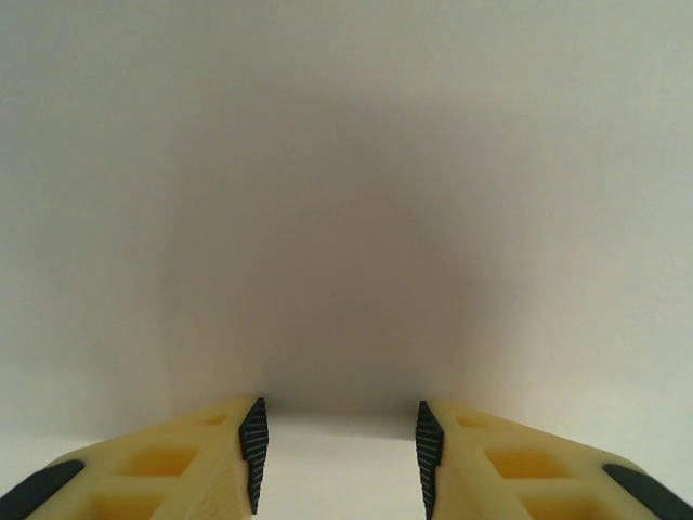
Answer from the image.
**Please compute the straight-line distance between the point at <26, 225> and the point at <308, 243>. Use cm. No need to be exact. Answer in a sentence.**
The actual distance between the point at <26, 225> and the point at <308, 243> is close to 5 centimeters.

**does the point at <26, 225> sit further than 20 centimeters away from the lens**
No

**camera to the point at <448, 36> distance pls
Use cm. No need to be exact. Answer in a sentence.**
From the lens, the point at <448, 36> is about 7 centimeters away.

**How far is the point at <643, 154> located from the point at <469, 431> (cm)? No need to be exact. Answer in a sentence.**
In the real scene, the point at <643, 154> and the point at <469, 431> are separated by 6 centimeters, point to point.

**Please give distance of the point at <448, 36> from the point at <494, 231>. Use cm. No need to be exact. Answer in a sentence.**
The estimated distance from the point at <494, 231> to the point at <448, 36> is 4 centimeters.

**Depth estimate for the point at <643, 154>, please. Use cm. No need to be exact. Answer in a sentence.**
Along the camera's viewing axis, the point at <643, 154> is 8 centimeters out.

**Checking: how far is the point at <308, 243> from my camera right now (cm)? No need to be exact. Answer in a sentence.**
The point at <308, 243> has a depth from the camera of 8 centimeters.

